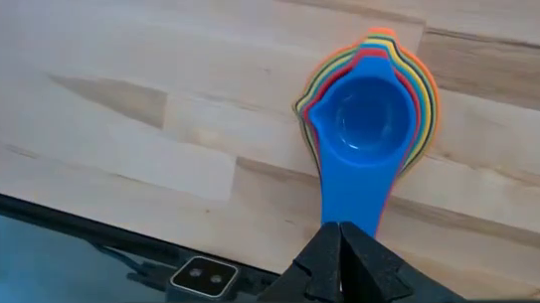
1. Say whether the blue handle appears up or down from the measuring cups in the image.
Down.
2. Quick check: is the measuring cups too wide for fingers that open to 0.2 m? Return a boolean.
False
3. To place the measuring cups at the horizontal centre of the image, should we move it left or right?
Left.
